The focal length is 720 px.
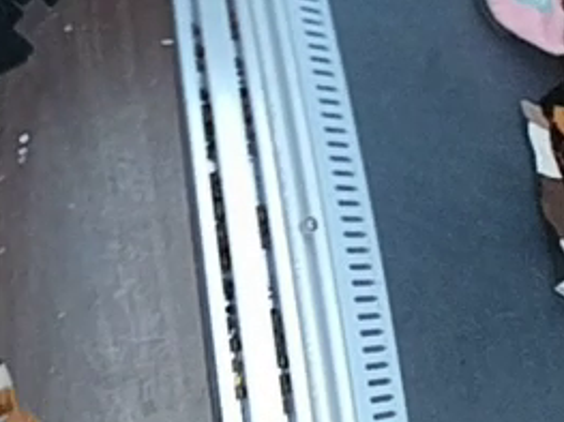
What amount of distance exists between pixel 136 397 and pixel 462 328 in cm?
23.8

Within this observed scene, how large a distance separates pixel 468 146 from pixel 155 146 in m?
0.26

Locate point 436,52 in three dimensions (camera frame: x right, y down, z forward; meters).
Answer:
(0.131, -0.130, 0.586)

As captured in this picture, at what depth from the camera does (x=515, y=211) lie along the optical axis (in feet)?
1.86

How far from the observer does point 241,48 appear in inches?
19.55

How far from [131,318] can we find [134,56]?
17.1 centimetres

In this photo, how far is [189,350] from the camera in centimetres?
41.2

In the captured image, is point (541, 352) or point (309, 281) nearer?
point (309, 281)

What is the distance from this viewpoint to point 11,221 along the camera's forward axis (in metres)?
0.39

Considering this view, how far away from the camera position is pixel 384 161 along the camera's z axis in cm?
52.0

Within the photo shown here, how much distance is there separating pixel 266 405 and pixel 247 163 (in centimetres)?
15.5

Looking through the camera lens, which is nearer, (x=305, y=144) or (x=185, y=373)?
(x=185, y=373)

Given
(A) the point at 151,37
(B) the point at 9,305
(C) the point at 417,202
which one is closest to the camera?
(B) the point at 9,305

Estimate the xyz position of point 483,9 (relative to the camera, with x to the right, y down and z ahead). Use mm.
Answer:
(190, -182, 637)

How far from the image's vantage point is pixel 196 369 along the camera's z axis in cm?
41.0

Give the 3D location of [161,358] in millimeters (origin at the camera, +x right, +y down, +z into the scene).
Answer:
(-67, 85, 402)

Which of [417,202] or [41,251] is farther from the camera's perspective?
[417,202]

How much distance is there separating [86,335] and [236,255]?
0.350 ft

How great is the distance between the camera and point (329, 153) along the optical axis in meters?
0.50

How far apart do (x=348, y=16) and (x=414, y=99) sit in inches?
3.30

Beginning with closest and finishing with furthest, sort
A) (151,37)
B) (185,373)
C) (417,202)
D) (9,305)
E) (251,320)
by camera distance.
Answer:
1. (9,305)
2. (185,373)
3. (251,320)
4. (151,37)
5. (417,202)

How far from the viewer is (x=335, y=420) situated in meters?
0.44

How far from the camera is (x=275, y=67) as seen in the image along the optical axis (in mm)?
504
